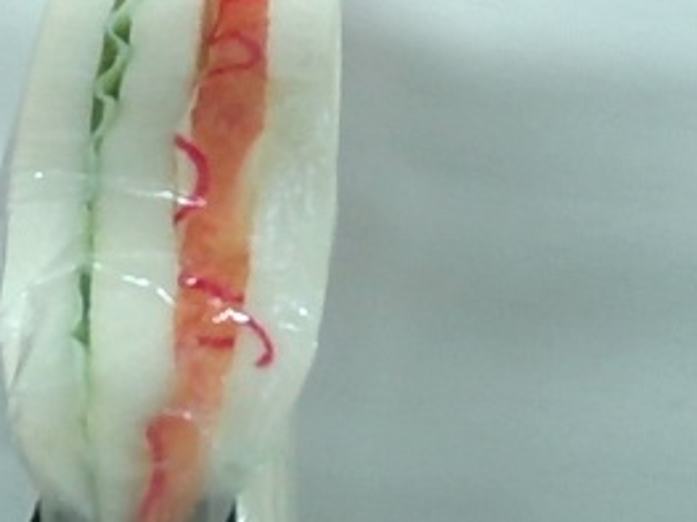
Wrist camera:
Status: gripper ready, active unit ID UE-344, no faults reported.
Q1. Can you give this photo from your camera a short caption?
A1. Layered item in clear wrap

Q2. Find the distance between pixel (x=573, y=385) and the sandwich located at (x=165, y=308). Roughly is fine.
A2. 0.19 m.

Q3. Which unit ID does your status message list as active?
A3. The active unit ID is UE-344.

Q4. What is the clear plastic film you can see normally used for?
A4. It is normally used to wrap things and keep them clean or fresh.

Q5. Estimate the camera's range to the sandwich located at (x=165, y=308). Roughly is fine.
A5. 0.13 m.

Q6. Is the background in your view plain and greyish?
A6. Yes, plain and greyish.

